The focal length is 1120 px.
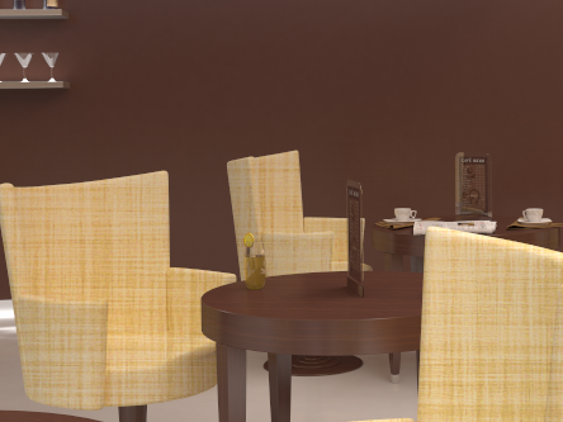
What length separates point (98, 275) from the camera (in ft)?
13.2

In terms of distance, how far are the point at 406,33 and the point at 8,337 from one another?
2839mm

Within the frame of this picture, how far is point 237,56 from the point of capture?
6.86 meters

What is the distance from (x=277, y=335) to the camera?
119 inches

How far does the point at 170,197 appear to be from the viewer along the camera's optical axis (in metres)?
6.98

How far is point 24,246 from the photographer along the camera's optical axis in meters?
3.73

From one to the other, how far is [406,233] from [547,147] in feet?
6.26

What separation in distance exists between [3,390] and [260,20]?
9.04 feet

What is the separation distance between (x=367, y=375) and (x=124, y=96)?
8.61ft

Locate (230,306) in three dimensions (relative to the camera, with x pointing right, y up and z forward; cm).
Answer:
(-14, -27, 323)

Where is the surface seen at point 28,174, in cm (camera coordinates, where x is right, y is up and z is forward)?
(-152, 23, 698)

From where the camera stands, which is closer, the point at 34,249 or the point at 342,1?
the point at 34,249

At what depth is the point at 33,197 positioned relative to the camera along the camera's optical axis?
12.6ft

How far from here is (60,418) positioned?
212 cm

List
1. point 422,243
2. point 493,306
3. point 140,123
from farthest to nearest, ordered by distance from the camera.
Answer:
point 140,123 → point 422,243 → point 493,306

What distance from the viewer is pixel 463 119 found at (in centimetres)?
659

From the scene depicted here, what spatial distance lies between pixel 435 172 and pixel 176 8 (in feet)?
6.12

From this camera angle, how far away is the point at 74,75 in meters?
6.94

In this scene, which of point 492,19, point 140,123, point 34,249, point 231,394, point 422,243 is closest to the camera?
point 231,394

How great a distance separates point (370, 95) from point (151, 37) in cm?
139

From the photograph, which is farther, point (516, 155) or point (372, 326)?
point (516, 155)

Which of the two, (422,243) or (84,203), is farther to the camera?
(422,243)

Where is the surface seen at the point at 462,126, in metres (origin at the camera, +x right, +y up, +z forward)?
(1.07, 0.50, 6.59)
